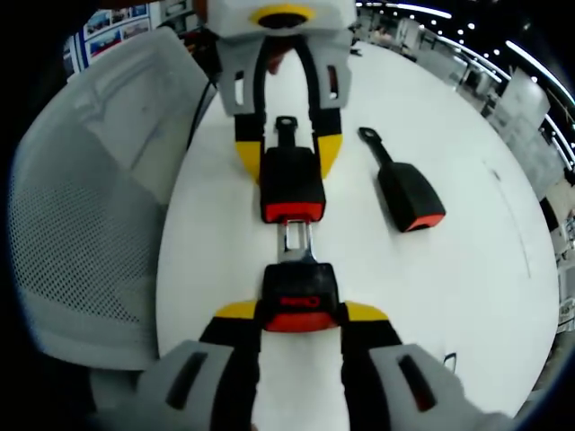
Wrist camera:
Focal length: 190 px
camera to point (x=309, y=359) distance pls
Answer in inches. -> Around 4.3 inches.
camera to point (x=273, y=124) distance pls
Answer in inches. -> Around 8.9 inches.
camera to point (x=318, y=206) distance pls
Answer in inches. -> Around 5.5 inches.
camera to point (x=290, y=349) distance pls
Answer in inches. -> Around 4.4 inches.
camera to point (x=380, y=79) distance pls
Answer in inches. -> Around 14.9 inches.
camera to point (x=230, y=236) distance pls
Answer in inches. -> Around 5.9 inches.
